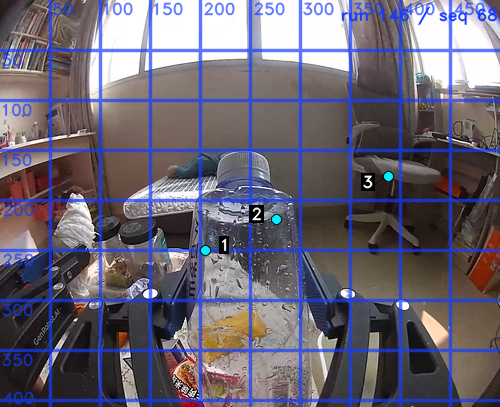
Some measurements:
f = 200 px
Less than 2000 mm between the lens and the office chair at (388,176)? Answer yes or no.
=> yes
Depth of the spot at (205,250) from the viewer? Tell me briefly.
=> The z-distance from the camera to the spot at (205,250) is 88 mm.
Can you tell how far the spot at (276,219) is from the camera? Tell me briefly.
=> The spot at (276,219) sits 96 mm from the camera.
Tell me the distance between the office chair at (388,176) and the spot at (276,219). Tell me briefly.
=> The distance of the office chair at (388,176) from the spot at (276,219) is about 947 mm.
